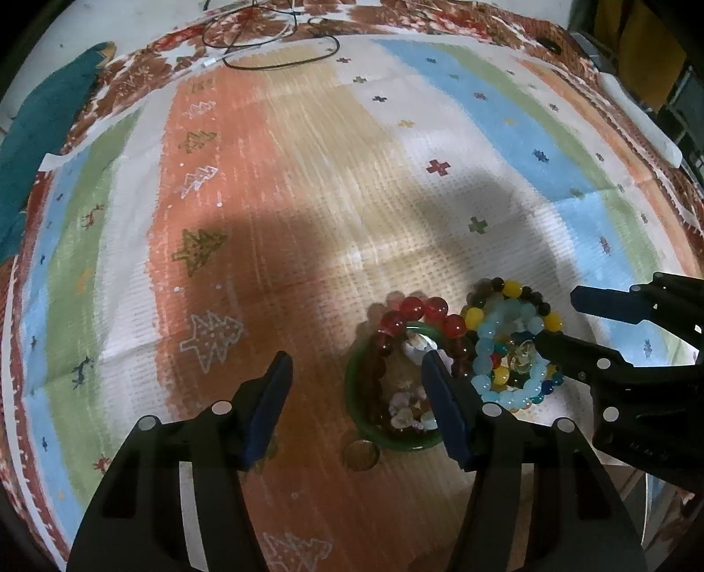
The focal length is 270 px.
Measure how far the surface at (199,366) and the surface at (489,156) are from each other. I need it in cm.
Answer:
28.1 cm
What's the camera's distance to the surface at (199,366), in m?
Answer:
0.134 m
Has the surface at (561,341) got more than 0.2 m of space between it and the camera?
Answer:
No
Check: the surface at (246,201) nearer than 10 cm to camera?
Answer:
No
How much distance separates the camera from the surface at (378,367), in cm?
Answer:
13.6 cm
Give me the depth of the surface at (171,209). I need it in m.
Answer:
0.173 m
